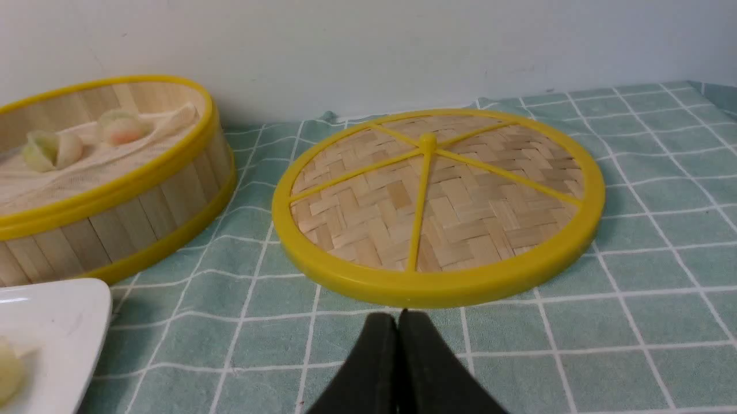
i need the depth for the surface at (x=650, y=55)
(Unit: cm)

52.4 cm.

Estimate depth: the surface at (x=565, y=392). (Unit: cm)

26.8 cm.

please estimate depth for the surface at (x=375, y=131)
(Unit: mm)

481 mm.

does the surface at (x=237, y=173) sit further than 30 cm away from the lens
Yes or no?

Yes.

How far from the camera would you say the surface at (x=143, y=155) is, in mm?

482 mm.

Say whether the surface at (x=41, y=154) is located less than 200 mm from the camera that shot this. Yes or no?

No.

